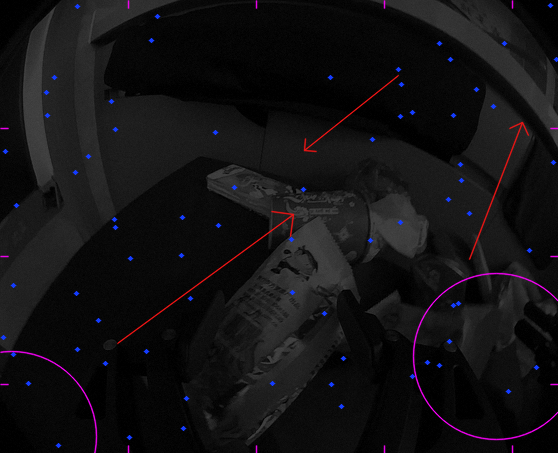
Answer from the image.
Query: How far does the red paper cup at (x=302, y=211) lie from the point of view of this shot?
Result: 0.168m.
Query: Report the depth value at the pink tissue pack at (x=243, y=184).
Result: 0.233m.
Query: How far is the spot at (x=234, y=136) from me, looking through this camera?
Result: 0.315m.
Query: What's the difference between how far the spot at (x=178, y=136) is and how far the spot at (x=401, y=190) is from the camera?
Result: 0.085m.
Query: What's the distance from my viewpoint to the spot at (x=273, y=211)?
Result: 0.167m.
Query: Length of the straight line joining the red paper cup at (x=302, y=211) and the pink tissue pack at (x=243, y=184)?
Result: 0.094m.
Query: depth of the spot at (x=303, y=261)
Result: 0.132m.
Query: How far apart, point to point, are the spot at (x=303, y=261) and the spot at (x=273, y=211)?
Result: 0.053m.
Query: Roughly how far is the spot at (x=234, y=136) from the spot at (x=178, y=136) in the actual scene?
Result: 0.121m.
